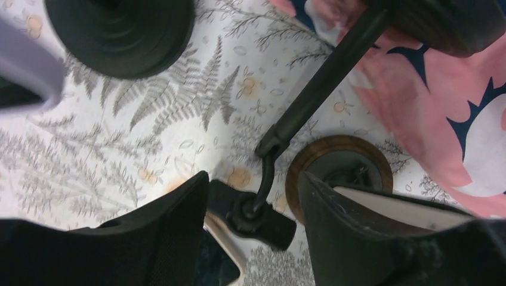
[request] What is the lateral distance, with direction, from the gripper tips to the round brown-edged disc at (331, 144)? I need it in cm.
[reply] Right 6.5 cm.
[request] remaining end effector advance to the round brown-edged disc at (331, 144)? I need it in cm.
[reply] 5.9 cm.
